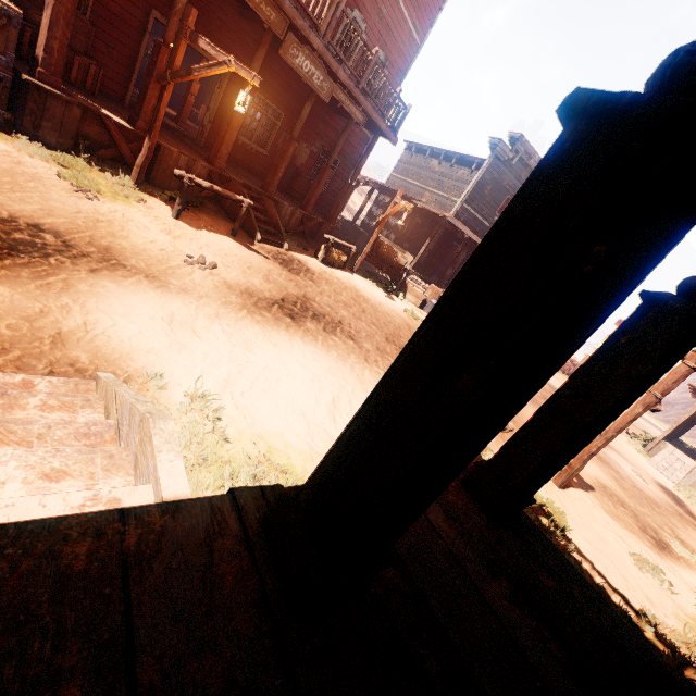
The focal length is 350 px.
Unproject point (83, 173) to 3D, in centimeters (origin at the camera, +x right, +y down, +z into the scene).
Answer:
(-451, -297, 593)

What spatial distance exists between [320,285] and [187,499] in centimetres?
816

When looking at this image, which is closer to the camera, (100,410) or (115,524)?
(115,524)

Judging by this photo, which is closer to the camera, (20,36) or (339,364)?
(339,364)

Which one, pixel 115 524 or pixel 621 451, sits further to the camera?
pixel 621 451

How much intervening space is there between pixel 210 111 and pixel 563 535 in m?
13.8

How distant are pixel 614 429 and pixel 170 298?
724 cm

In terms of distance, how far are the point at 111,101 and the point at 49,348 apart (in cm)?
902

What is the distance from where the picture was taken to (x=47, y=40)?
574 cm

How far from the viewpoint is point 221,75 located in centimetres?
1054

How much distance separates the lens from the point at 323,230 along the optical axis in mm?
13906

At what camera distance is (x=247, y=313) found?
5266 mm

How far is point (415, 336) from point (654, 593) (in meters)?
6.73

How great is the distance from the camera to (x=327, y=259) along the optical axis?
38.3 ft

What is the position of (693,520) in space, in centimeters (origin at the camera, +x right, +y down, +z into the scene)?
(1014, 506, 1022)

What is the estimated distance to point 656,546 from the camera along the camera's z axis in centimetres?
667

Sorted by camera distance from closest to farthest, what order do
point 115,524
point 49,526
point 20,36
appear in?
point 49,526, point 115,524, point 20,36

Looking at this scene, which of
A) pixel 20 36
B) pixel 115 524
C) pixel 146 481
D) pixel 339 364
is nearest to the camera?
pixel 115 524

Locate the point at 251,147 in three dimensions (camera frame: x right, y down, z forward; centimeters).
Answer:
(-347, -724, 1256)

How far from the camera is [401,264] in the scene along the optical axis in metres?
13.5

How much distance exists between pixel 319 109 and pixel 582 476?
14950 millimetres

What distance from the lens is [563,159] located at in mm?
812

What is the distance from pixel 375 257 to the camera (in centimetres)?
1403
